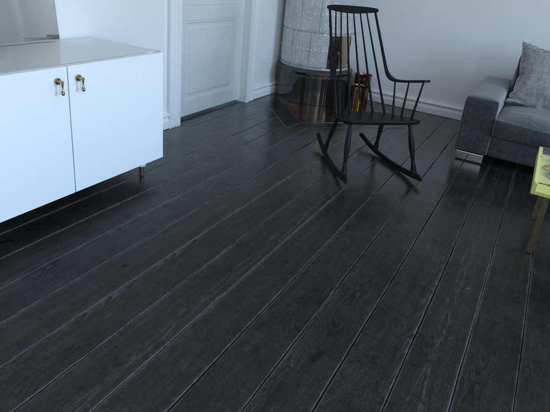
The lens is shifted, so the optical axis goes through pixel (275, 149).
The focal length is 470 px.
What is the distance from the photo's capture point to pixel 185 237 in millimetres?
2212

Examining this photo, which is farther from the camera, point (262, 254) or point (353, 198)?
point (353, 198)

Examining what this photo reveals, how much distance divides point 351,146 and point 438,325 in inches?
75.4

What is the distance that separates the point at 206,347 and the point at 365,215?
4.10ft

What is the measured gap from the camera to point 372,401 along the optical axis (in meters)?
1.45

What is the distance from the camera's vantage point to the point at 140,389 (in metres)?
1.42

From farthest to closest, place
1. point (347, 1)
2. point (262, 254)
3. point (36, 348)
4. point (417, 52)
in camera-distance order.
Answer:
point (417, 52) → point (347, 1) → point (262, 254) → point (36, 348)

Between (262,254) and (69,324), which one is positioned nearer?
(69,324)

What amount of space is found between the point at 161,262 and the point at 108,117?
2.59ft

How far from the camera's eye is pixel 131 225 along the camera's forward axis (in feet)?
7.43

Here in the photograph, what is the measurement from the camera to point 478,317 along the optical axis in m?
1.86

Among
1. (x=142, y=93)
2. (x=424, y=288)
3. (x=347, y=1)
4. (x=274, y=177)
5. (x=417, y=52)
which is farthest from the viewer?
(x=417, y=52)

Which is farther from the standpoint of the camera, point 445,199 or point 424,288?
point 445,199

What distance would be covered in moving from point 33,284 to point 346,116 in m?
1.99

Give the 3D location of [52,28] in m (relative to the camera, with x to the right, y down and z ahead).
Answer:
(-1.18, -0.64, 2.51)

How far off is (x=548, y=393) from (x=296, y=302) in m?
0.88

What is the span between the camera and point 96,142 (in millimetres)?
2308

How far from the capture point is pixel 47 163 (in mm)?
2095

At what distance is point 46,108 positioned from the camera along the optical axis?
2.02 metres

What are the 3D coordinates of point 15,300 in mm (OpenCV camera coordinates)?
(-943, 550, 1722)

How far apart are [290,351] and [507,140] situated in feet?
7.99

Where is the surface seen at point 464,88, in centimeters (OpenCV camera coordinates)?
(178, -57, 445)

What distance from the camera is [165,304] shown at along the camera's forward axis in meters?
1.77
